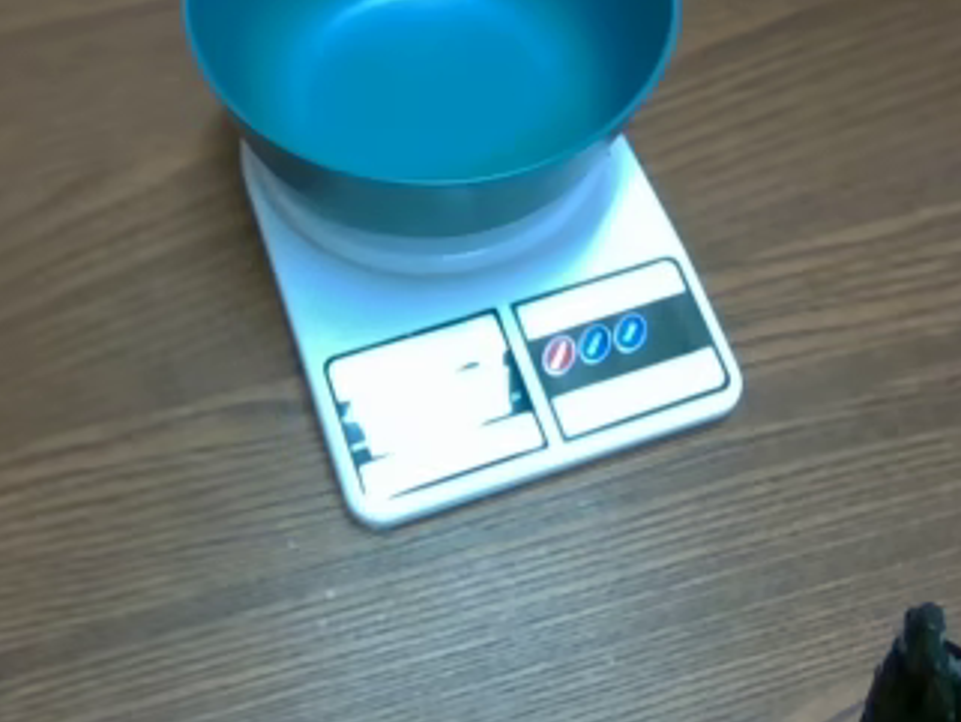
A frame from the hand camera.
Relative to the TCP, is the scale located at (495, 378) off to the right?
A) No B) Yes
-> B
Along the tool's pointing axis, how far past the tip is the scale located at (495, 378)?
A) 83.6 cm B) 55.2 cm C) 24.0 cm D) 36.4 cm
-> C
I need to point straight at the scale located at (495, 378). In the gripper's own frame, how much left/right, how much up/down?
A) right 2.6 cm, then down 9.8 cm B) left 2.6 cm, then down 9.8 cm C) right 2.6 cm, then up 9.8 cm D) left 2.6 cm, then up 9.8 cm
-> A
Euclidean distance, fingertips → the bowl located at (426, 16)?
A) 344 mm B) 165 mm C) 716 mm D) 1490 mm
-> A
